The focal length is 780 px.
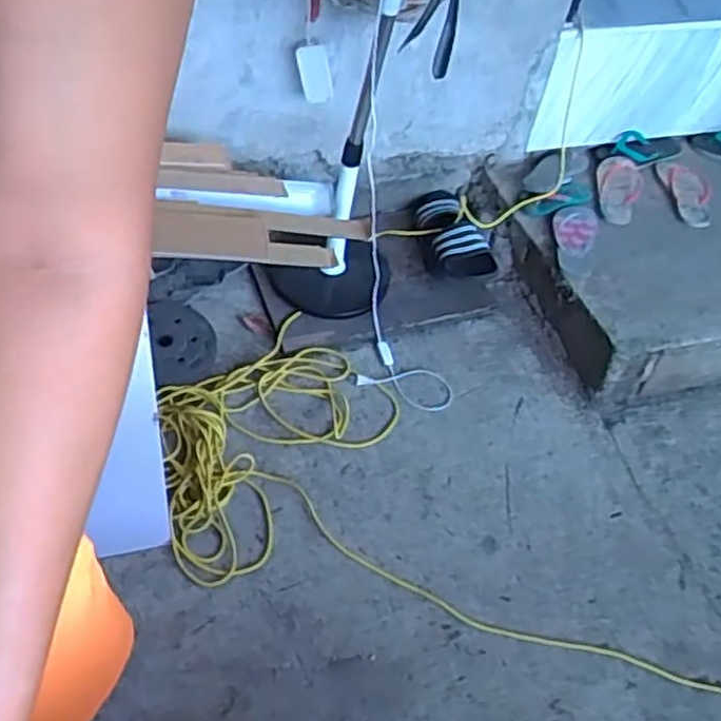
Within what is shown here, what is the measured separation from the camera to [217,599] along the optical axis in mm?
1309

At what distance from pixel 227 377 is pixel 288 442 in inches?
7.85

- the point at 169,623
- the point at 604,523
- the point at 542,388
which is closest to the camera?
the point at 169,623

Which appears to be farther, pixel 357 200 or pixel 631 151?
pixel 631 151

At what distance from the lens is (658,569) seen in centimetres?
150.9

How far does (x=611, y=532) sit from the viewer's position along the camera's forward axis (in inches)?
60.73

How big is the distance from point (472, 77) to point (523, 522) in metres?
0.949

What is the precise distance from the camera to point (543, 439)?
1649 mm

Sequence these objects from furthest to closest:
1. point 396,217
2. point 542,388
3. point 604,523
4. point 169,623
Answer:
point 396,217, point 542,388, point 604,523, point 169,623

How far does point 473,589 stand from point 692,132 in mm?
1327

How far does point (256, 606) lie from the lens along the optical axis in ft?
4.330

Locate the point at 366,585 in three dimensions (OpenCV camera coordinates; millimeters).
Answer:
(5, 397, 1380)

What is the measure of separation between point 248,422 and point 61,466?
4.019 feet

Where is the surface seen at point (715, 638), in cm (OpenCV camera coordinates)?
(61.8, 49.0, 143.9)

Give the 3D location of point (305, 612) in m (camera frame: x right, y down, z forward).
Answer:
(-0.100, 0.431, 1.327)

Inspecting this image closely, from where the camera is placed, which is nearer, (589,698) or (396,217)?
(589,698)

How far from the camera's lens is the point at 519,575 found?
144.4 centimetres

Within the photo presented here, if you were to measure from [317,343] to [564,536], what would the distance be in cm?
63.2

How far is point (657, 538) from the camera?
5.086ft

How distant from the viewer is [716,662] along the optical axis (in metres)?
1.412

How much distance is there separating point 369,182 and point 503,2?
458mm

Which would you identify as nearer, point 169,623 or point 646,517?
point 169,623

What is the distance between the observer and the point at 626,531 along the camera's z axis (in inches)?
61.24
